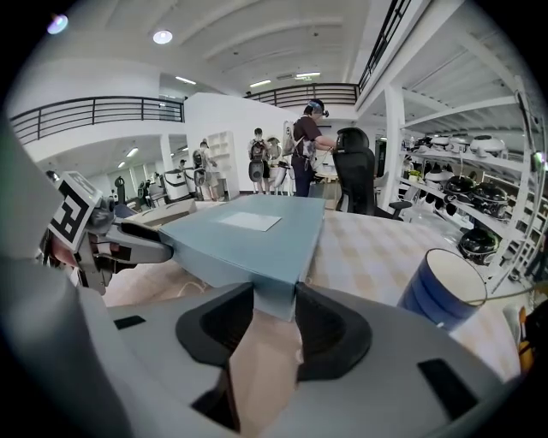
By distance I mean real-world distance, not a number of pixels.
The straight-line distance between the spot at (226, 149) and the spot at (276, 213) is 12.8 feet.
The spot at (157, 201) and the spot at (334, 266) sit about 16.3 feet from each other.
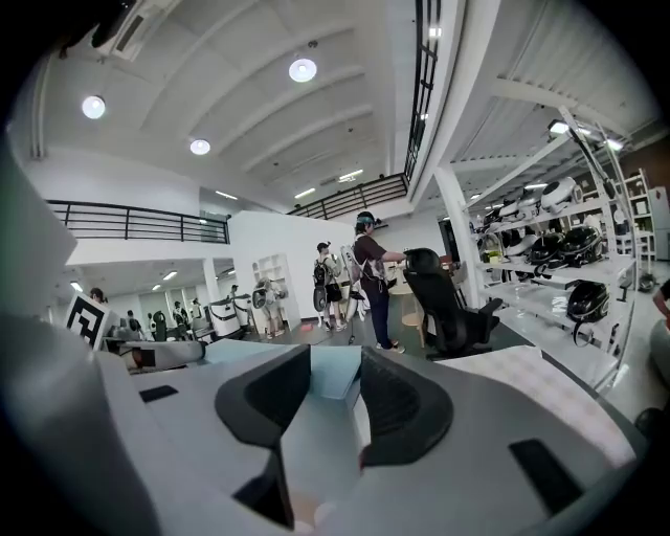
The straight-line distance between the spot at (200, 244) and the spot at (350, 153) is 21.6 feet.
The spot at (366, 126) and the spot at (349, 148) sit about 4.0 feet from each other.
